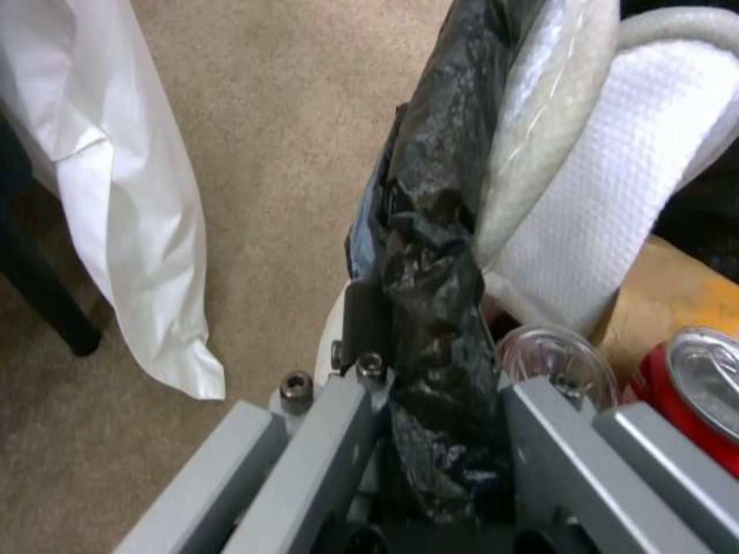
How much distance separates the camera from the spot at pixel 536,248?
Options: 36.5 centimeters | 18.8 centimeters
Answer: 18.8 centimeters
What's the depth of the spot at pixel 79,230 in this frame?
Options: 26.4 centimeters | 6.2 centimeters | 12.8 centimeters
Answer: 26.4 centimeters
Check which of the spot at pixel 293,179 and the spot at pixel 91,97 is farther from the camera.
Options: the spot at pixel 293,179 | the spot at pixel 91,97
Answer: the spot at pixel 293,179
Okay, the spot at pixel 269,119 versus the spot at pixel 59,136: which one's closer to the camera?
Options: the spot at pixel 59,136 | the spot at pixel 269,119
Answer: the spot at pixel 59,136
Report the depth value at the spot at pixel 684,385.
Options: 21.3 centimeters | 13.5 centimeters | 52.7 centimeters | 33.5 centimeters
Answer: 13.5 centimeters
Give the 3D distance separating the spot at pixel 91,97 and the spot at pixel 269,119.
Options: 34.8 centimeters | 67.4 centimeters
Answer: 34.8 centimeters
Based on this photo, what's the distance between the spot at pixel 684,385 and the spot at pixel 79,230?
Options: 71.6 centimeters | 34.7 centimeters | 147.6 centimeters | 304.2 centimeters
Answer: 34.7 centimeters
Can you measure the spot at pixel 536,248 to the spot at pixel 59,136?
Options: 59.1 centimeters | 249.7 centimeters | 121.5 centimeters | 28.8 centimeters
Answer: 28.8 centimeters
